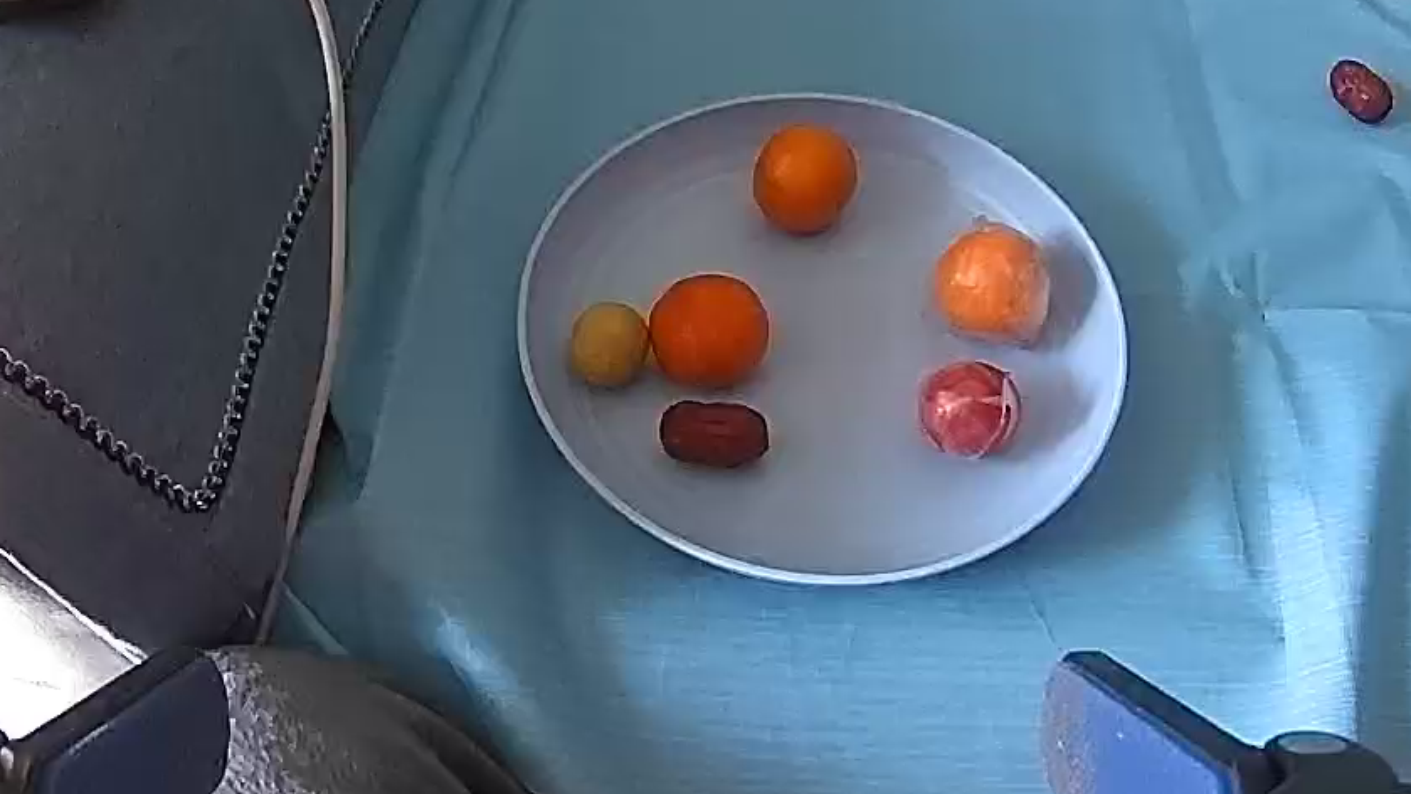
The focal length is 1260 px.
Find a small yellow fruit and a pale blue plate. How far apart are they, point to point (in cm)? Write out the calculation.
Small yellow fruit: pixel (609, 347), depth ≈ 40.1 cm
Pale blue plate: pixel (851, 498), depth ≈ 38.5 cm
Gap across the image ≈ 8.9 cm
Depth gap = 40.1 - 38.5 = 1.6 cm
Distance = √(gap across the image² + depth gap²) = √(8.9² + 1.6²) = 9.0 cm
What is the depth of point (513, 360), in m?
0.404
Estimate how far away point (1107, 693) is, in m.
0.122
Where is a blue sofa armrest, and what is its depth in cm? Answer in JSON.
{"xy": [2, 286], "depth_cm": 28.3}
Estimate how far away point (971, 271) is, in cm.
40.6
